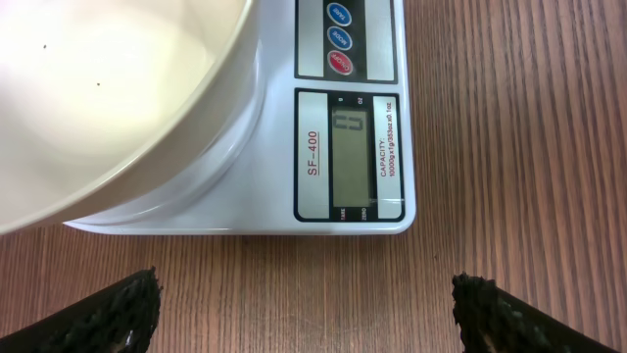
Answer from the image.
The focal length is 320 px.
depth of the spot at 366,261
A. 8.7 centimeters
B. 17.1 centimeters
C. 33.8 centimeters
B.
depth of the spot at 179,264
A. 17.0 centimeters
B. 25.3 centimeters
A.
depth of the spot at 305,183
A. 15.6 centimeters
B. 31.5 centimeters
A.
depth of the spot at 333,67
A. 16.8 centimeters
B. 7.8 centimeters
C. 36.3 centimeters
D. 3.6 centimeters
A.
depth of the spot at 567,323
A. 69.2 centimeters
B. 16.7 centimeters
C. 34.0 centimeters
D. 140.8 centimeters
B.
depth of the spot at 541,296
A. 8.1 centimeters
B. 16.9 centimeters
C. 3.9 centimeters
B.
